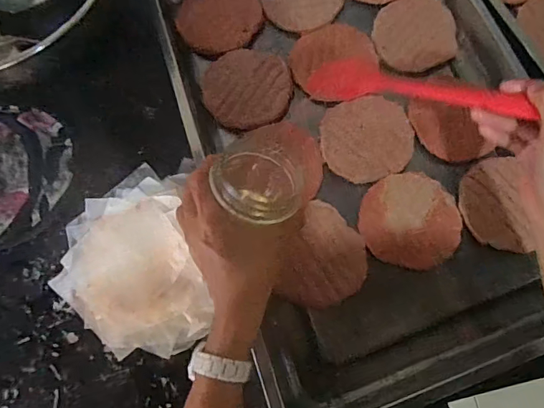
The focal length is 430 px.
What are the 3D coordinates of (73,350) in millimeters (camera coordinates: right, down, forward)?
(-211, 157, 504)

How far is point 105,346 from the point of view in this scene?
49.4 centimetres

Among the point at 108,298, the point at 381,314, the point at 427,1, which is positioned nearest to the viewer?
the point at 381,314

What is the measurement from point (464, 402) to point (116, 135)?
1226mm

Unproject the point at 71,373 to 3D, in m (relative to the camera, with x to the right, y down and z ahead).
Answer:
(-0.210, 0.179, 0.500)

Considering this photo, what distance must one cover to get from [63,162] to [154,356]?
0.253 m

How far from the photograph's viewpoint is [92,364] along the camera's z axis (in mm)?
498

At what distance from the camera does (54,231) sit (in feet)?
1.750

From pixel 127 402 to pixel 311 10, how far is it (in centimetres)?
51.5

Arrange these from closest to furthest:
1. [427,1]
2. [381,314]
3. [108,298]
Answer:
[381,314] → [108,298] → [427,1]

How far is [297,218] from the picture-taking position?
39.0 cm

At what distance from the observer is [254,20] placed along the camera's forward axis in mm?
573

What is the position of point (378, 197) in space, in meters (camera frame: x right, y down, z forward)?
(0.124, -0.008, 0.483)

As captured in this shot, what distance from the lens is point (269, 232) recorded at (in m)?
0.375

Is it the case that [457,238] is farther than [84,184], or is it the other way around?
[84,184]

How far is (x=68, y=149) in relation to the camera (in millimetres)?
556

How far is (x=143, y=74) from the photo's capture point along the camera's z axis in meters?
0.582

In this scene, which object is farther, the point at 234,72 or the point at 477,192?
the point at 234,72

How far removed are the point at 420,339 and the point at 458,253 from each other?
0.332 feet

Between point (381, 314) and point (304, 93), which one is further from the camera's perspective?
point (304, 93)

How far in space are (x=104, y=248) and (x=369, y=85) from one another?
0.365m

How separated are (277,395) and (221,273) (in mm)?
136

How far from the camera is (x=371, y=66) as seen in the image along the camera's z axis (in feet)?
1.738
